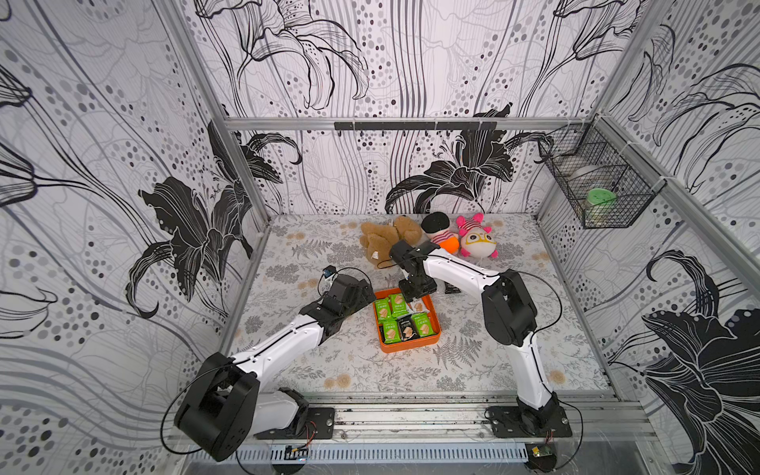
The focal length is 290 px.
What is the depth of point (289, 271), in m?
1.066
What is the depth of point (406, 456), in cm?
71.0
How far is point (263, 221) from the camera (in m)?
1.258
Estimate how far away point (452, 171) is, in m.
1.112
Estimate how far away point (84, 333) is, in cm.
53.5
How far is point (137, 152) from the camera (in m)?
0.634
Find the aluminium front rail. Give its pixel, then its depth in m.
(405, 415), 0.768 m
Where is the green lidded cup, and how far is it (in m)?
(598, 212), 0.833 m
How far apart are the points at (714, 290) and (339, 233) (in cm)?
106.1
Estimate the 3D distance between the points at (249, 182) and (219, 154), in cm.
16.6
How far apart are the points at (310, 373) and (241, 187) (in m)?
0.722
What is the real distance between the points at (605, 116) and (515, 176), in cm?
32.1
